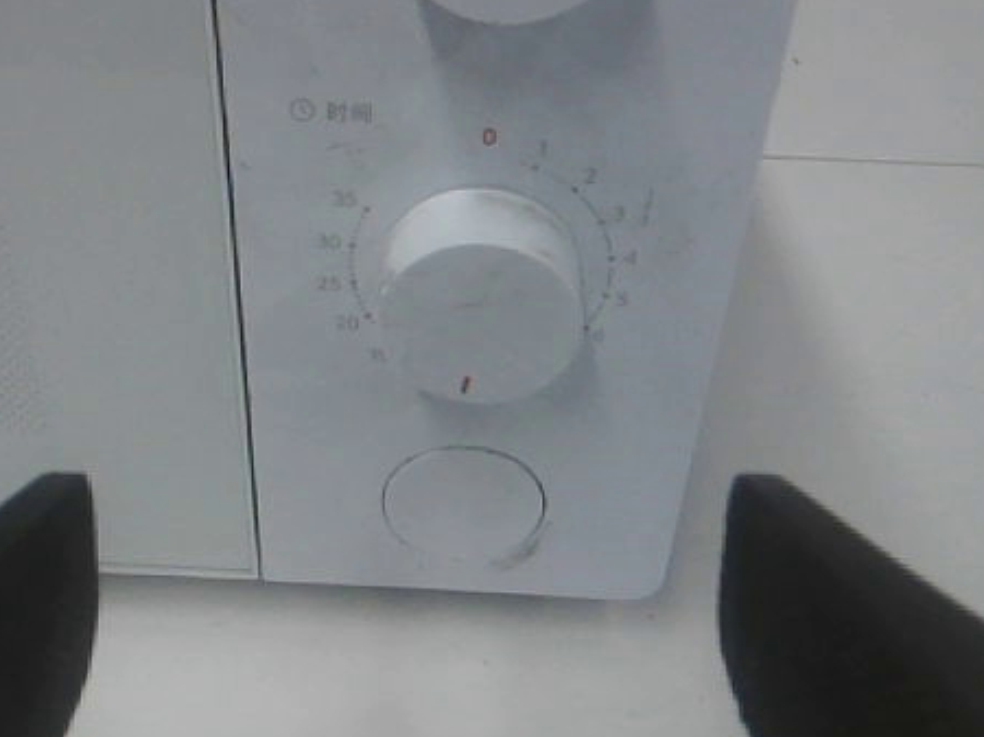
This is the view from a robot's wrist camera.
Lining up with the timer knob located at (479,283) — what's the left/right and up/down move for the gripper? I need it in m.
right 0.012 m, then up 0.003 m
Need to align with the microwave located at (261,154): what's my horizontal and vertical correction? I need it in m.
left 0.025 m, then up 0.022 m
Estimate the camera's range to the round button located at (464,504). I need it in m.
0.239 m
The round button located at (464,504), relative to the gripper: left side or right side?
right
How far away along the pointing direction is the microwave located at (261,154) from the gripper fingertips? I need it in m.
0.087 m
